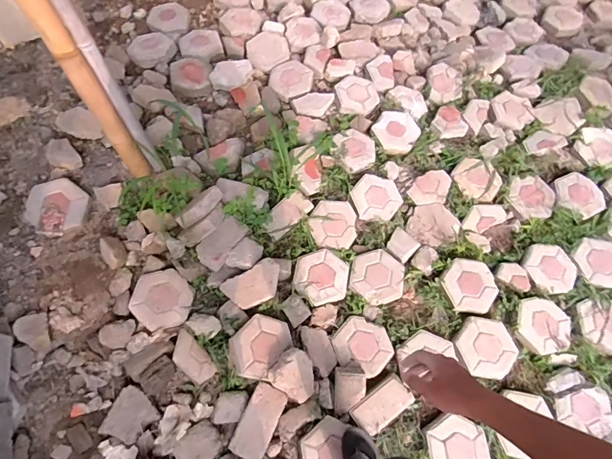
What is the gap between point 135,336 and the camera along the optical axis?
1.25 metres

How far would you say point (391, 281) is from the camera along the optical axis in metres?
1.39

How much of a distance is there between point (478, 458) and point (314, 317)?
0.68 m

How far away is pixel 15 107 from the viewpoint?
5.285ft

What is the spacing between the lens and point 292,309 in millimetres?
1343

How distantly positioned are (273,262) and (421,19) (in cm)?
153.4

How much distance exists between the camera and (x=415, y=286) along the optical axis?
141.8cm

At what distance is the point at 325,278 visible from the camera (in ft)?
4.55

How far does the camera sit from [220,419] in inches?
45.42

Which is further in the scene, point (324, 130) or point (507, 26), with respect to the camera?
point (507, 26)

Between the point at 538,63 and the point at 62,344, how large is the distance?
2.35 m

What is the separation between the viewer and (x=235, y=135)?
163.4 centimetres

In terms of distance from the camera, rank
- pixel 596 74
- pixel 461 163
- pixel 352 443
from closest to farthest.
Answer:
pixel 352 443 < pixel 461 163 < pixel 596 74

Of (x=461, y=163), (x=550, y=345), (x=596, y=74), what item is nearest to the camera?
(x=550, y=345)

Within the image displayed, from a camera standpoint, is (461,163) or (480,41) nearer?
(461,163)

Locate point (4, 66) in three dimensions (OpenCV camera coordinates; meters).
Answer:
(-1.384, -0.746, 1.698)

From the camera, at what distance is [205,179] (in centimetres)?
151.4

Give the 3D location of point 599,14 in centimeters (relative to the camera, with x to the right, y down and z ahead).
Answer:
(160.9, -118.1, 203.5)

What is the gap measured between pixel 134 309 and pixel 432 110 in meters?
1.50

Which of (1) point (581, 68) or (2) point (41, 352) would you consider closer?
(2) point (41, 352)

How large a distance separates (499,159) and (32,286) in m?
1.89

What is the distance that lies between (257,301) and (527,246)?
1110 mm

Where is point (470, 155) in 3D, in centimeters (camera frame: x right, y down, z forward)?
(70.2, -31.6, 158.7)
